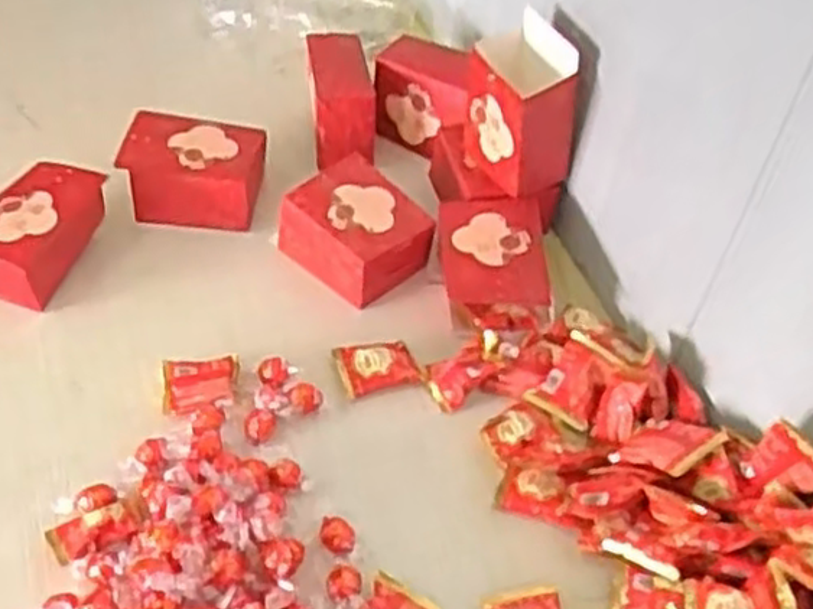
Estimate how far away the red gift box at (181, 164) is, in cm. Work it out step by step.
Opposite edges: (114, 165), (265, 165)
Actual size ≈ 16.6 cm
Size in the image = 265 − 114 = 151 px
Focal length ≈ 970 px
Depth = focal length × actual size ÷ size in the image = 970 × 16.6 ÷ 151 = 106.6 cm
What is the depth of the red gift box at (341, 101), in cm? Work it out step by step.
Opposite edges: (337, 33), (348, 157)
Actual size ≈ 14.4 cm
Size in the image = √((348 − 337)² + (157 − 33)²) = 124 px
Depth = focal length × actual size ÷ size in the image = 970 × 14.4 ÷ 124 = 112.6 cm
